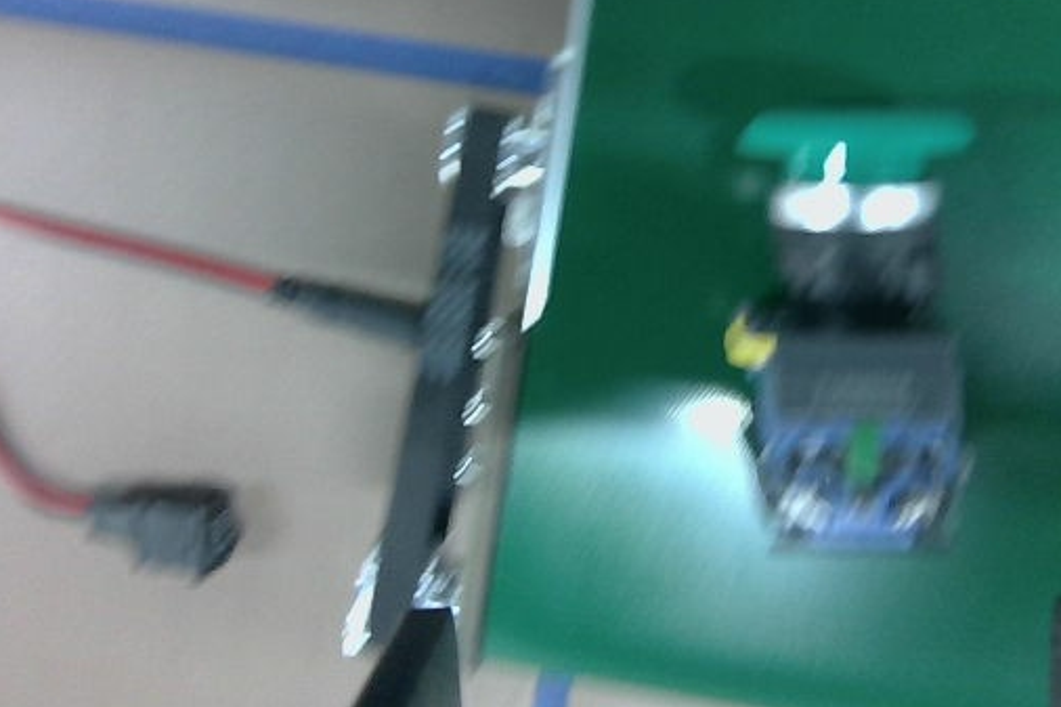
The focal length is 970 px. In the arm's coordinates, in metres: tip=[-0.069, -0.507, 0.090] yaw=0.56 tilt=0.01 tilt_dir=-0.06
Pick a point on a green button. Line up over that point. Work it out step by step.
Green button: pixel (854, 378)
Spot straight below the gripper: (733, 551)
Error right in the picture ≈ 0.022 m
Error up in the picture ≈ 0.036 m
Picture right, in the arm's axes = (cos(yaw), sin(yaw)) = (cos(0.56), sin(0.56)) = (0.847, 0.531)
Picture up, in the arm's axes = (-sin(yaw), cos(yaw)) = (-0.531, 0.847)
Move = error right · picture right + error up · picture up = 0.022 · (0.847, 0.531) + 0.036 · (-0.531, 0.847) = (0.000, 0.042) m
Goal = tip + move = (-0.069, -0.507) + (0.000, 0.042) = (-0.069, -0.465) m
Length of the move = √(0.000² + 0.042²) = 0.042 m
Already lined up (within 0.02 m)? 0.042 ≥ 0.02, so no
